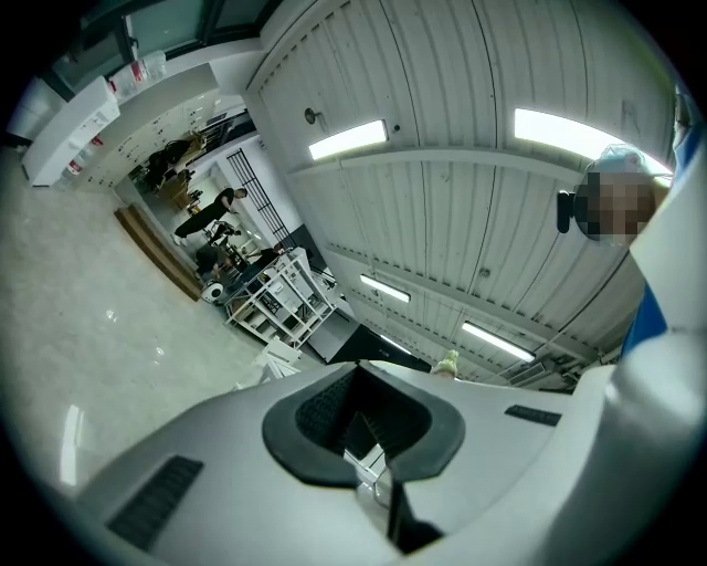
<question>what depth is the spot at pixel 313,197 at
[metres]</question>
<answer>3.246 metres</answer>
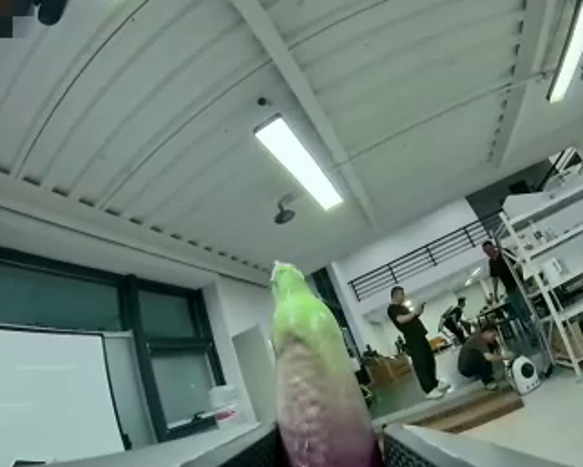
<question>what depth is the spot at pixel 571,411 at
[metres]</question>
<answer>1.193 metres</answer>
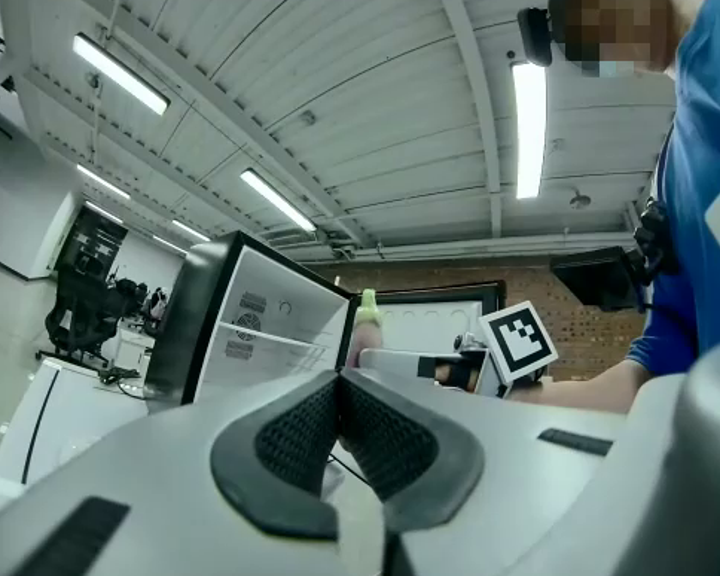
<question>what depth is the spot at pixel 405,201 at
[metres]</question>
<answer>2.620 metres</answer>
